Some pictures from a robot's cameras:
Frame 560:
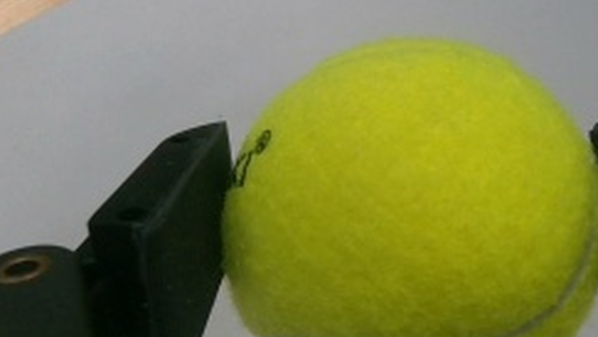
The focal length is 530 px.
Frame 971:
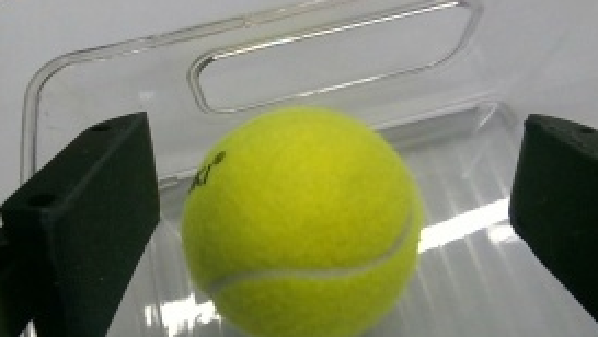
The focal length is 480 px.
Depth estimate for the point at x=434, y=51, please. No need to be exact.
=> 207 millimetres
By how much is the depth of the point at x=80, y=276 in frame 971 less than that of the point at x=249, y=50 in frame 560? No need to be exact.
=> 170 millimetres
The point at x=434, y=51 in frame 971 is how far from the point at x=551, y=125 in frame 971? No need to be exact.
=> 120 millimetres
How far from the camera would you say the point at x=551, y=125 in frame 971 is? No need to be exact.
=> 95 millimetres
